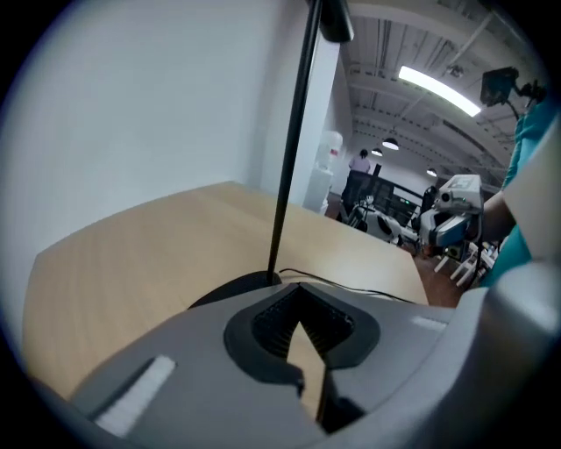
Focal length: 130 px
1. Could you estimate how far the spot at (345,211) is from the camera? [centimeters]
Close to 136.0 centimeters.
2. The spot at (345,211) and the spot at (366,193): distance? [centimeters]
41.3 centimeters
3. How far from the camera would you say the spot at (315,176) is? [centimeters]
Approximately 203.0 centimeters.
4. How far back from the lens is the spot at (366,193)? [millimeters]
Roughly 1425 millimeters.
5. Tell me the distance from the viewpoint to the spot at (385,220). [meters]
Its depth is about 1.085 meters.
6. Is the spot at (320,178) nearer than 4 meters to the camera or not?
Yes.
